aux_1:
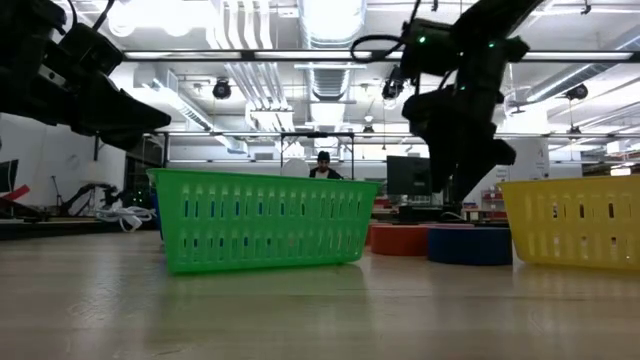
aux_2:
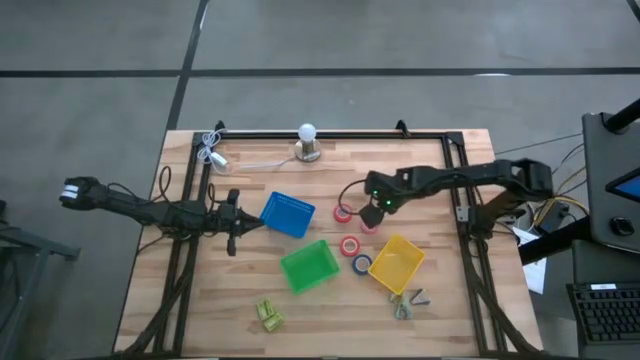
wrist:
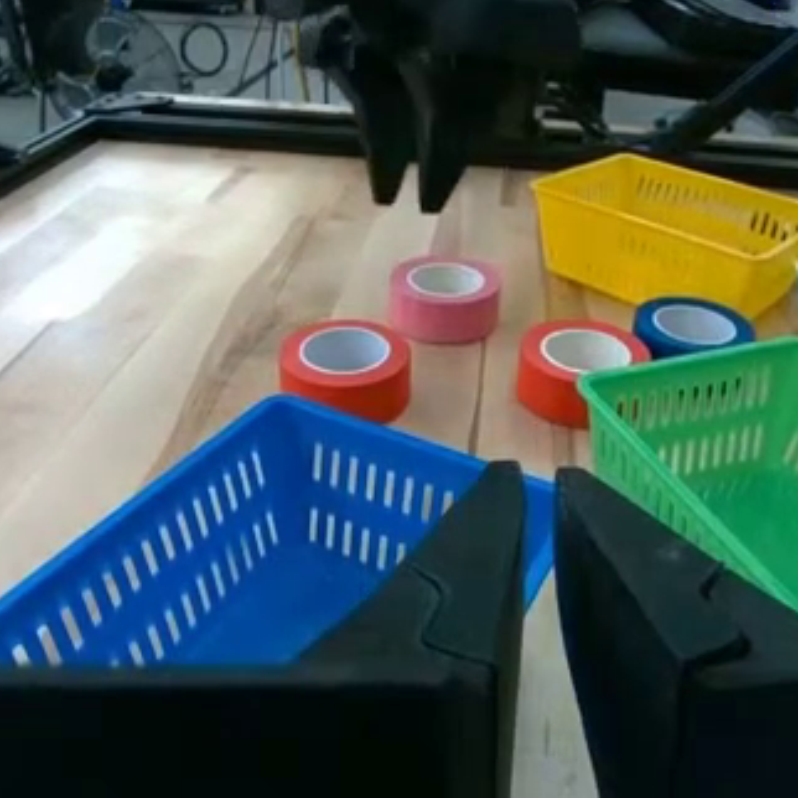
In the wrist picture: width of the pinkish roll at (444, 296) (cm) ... 6
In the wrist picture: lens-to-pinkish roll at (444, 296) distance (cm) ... 44
